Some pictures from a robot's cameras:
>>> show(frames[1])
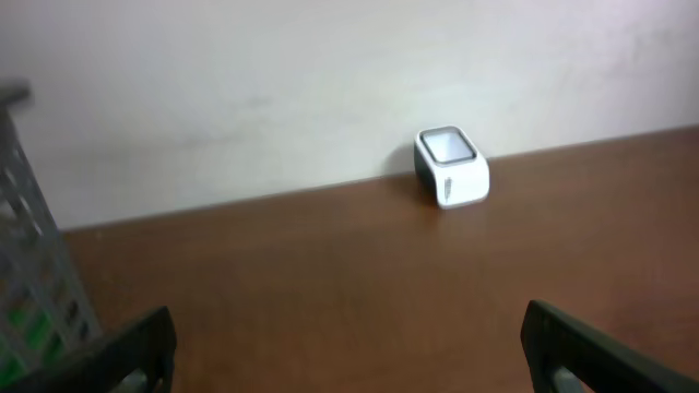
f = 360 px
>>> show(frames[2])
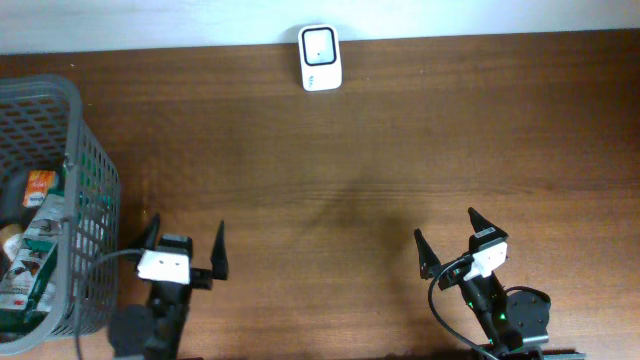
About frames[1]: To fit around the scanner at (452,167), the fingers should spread 0.12 metres.
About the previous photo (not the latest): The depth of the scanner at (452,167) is 0.55 metres.
